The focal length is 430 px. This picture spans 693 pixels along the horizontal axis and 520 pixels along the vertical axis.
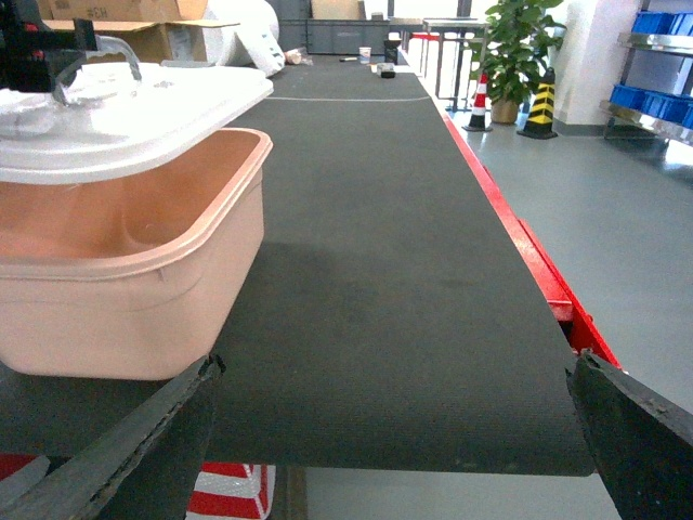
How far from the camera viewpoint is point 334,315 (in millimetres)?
474

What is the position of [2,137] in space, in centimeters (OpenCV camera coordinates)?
(-23.9, -9.1, 29.3)

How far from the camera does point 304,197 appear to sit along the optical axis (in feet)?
2.52

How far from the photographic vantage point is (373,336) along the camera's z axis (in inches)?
17.59

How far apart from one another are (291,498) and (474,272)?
2.768 feet

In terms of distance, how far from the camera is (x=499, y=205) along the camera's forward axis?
2.454 ft

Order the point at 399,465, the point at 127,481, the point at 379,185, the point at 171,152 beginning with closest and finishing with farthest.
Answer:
1. the point at 127,481
2. the point at 171,152
3. the point at 399,465
4. the point at 379,185

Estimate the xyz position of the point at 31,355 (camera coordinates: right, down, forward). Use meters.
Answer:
(-0.271, 0.072, 0.362)

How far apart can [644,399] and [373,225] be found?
60.2cm

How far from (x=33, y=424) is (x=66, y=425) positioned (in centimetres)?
2.9

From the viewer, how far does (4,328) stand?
0.34m

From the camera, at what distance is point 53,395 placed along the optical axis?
1.258ft

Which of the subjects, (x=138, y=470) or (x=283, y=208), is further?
(x=283, y=208)

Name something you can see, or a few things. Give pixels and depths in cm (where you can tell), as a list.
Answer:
- red strip (538, 261): 59.3 cm
- metal shelf (663, 44)
- yellow-and-black striped cone (540, 106)
- green leafy potted plant (519, 49)

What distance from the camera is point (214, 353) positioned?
0.42 m

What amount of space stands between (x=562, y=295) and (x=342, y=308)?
270 mm

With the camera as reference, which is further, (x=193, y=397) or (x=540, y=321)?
(x=540, y=321)

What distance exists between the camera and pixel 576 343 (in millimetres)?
493
